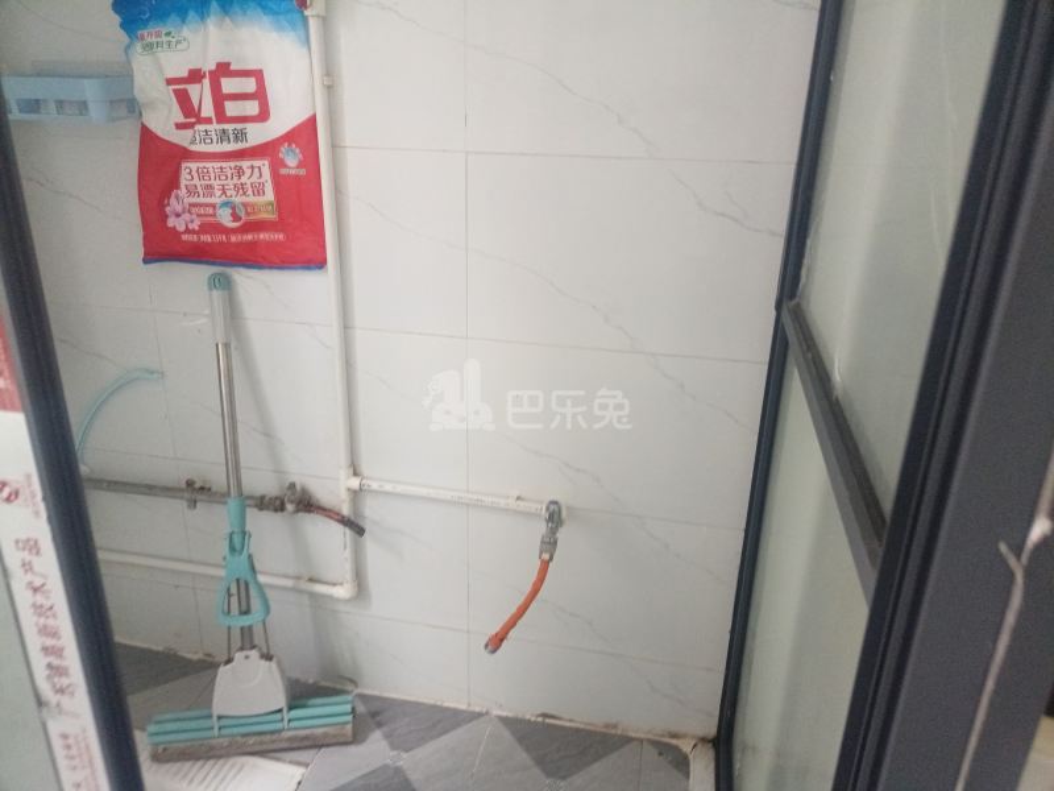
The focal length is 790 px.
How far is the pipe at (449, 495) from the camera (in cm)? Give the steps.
Opposite edges: (346, 482), (547, 508)
Physical size ≈ 36.7 cm
Size in pixels = √((547 - 346)² + (508 - 482)²) = 203 px
Depth = focal length · physical size / size in pixels = 790 · 36.7 / 203 = 142.8 cm
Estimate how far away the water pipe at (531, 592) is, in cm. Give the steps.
Opposite edges: (559, 502), (493, 654)
Physical size ≈ 29.5 cm
Size in pixels = √((559 - 493)² + (654 - 502)²) = 166 px
Depth = focal length · physical size / size in pixels = 790 · 29.5 / 166 = 140.4 cm
